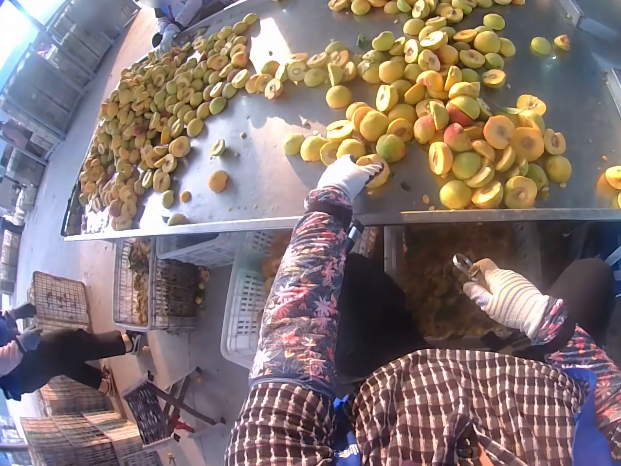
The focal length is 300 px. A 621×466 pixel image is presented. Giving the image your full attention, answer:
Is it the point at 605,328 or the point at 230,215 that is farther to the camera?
the point at 230,215

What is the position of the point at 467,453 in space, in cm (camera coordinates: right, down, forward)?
(11.9, 19.2, 17.7)

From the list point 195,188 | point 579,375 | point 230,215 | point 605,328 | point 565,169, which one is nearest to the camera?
point 579,375

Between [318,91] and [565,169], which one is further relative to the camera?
[318,91]

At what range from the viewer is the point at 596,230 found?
54.5 centimetres

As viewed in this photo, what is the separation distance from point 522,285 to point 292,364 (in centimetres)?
31.5

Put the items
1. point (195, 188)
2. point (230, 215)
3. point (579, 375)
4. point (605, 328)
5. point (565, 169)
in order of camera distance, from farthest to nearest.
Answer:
point (195, 188), point (230, 215), point (565, 169), point (605, 328), point (579, 375)

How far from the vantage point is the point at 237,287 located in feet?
2.783

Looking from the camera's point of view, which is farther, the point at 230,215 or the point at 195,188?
the point at 195,188

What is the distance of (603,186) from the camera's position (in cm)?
38.7

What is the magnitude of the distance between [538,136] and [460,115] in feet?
0.535

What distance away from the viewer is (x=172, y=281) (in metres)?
1.122

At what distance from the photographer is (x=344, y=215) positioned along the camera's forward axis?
44.9cm

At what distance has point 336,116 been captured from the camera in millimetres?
687

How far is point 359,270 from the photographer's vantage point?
1.950 ft

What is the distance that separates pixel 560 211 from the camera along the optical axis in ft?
1.242

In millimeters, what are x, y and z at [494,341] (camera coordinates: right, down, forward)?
(332, 207, 453)

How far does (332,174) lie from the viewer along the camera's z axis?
498 mm

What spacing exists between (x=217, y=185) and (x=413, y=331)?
58.8cm

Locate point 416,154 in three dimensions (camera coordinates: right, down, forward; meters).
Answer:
(0.209, -0.162, 0.566)

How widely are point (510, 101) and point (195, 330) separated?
4.413 ft

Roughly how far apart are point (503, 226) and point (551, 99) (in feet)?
1.327

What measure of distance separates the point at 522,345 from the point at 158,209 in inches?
39.02
